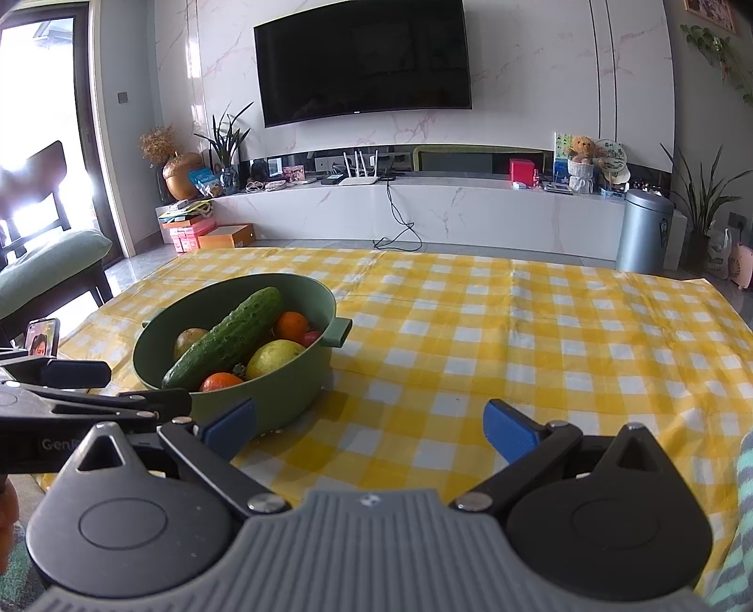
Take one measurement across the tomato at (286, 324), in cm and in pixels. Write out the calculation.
Physical size ~ 3.2 cm
Edge pixels: (275, 322), (307, 329)
Apparent size = sqrt((307 - 275)**2 + (329 - 322)**2) = 33 px
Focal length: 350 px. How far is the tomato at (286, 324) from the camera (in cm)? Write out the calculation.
Distance from the camera = focal length * physical size / apparent size = 350 * 3.2 / 33 = 33.9 cm
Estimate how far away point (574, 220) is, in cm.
143.9
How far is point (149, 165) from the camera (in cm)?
204.5
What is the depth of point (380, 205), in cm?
172.7
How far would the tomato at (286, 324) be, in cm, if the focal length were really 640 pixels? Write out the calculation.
Distance from the camera = focal length * physical size / apparent size = 640 * 3.2 / 33 = 62.1 cm
